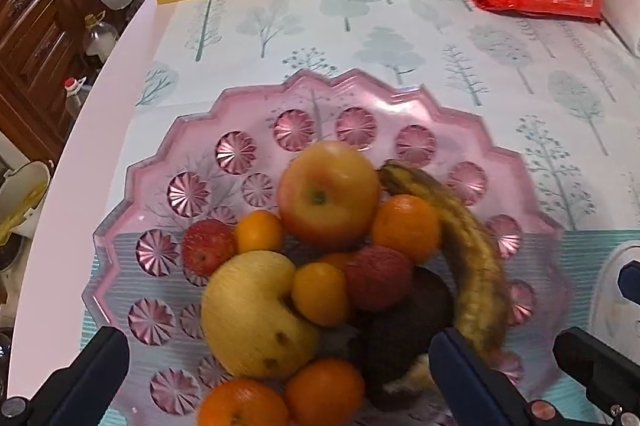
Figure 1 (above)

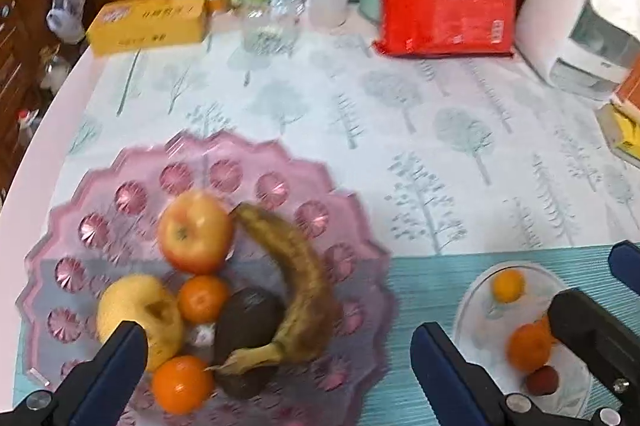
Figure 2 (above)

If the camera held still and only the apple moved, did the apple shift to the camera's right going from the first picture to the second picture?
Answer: no
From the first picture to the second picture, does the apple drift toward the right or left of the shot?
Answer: left
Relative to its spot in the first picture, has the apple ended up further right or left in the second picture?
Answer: left
